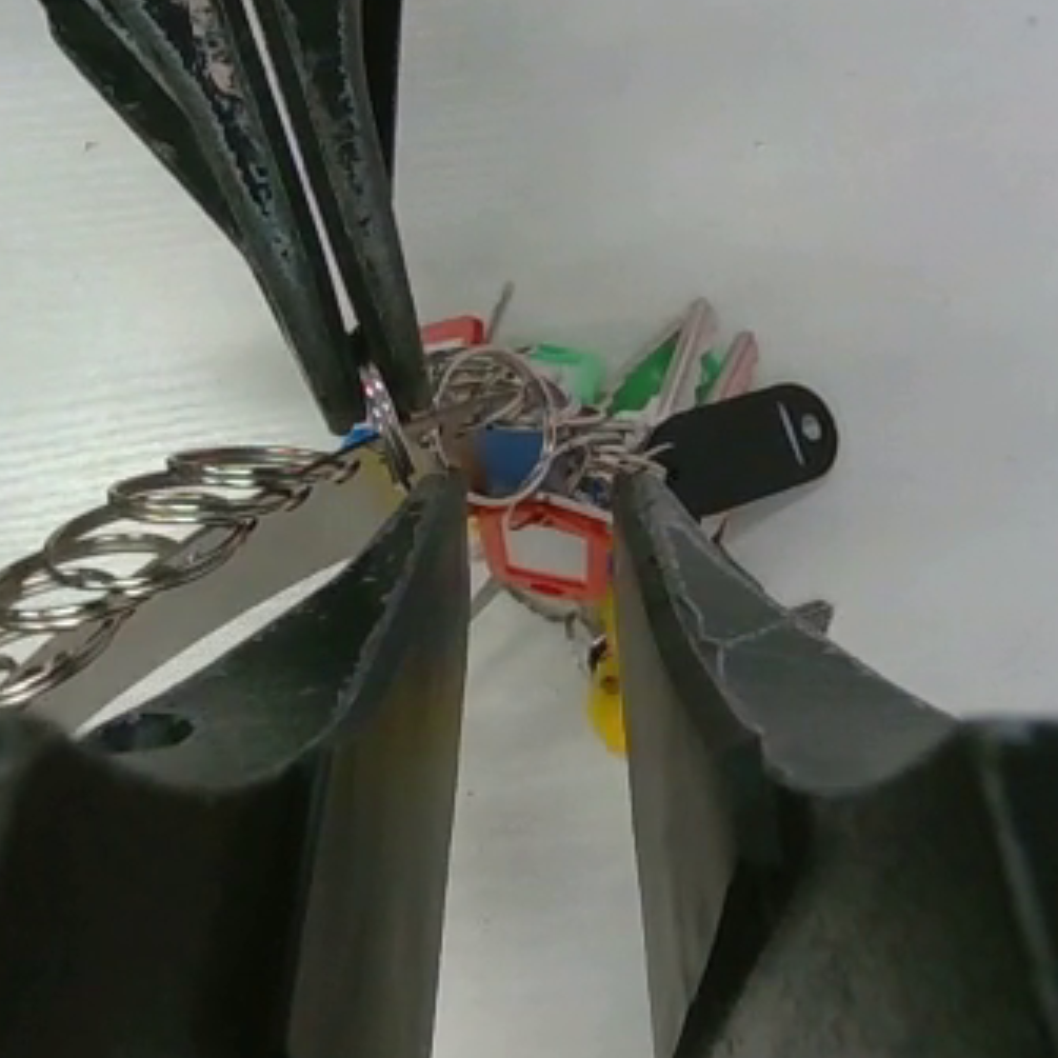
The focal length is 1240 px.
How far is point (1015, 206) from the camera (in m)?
0.292
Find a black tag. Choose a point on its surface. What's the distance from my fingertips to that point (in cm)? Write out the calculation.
Where the fingertips would meet: at (540, 497), depth ≈ 14.9 cm
Black tag: at (756, 446), depth ≈ 25.9 cm
Ahead = object depth - fingertip depth = 25.9 - 14.9 = 11.0 cm
Right of the fingertips ≈ 4.4 cm
Down from the fingertips ≈ 0.2 cm
Straight-line distance = sqrt(ahead^2 + right^2 + down^2) = sqrt(11.0^2 + 4.4^2 + 0.2^2) = 11.8 cm
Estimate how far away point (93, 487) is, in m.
0.263
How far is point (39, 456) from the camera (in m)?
0.265
